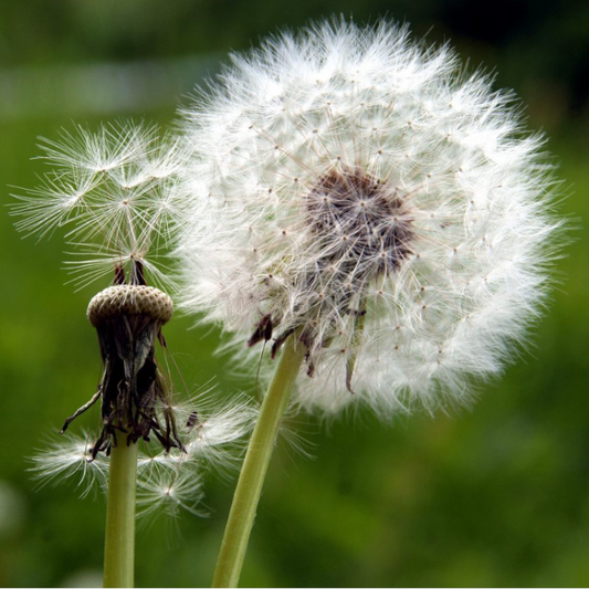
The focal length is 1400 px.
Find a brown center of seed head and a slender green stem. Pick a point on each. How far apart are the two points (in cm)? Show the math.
Brown center of seed head: pixel (358, 223), depth ≈ 16.8 cm
Slender green stem: pixel (256, 465), depth ≈ 15.0 cm
Gap in the image plane ≈ 2.9 cm
Depth gap = 16.8 - 15.0 = 1.8 cm
Total distance = √(gap in the image plane² + depth gap²) = √(2.9² + 1.8²) = 3.4 cm
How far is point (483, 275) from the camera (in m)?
0.173
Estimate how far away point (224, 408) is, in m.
0.159
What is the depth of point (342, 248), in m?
0.167
